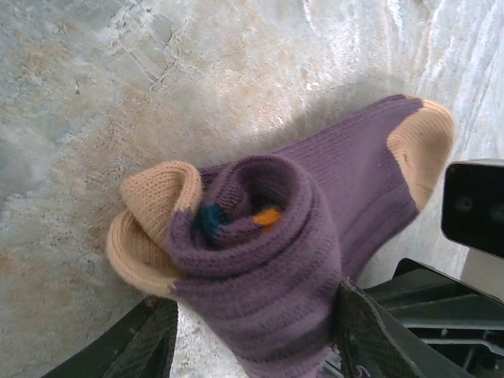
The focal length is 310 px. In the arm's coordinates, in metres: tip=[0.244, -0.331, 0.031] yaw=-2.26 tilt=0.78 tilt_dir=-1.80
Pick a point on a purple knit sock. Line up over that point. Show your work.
Purple knit sock: at (293, 220)
Where the gripper would land: (255, 296)
Error right in the picture ≈ 0.001 m
Error up in the picture ≈ 0.027 m
Picture right, in the arm's axes = (cos(yaw), sin(yaw)) = (cos(-2.26), sin(-2.26)) = (-0.636, -0.772)
Picture up, in the arm's axes = (-sin(yaw), cos(yaw)) = (0.772, -0.636)
Move = error right * picture right + error up * picture up = 0.001 * (-0.636, -0.772) + 0.027 * (0.772, -0.636) = (0.020, -0.018) m
Target = tip + move = (0.244, -0.331) + (0.020, -0.018) = (0.264, -0.349) m
Length of the move = sqrt(0.020^2 + (-0.018)^2) = 0.027 m
Lined up before the move (within 0.02 m)? 0.027 >= 0.02, so no
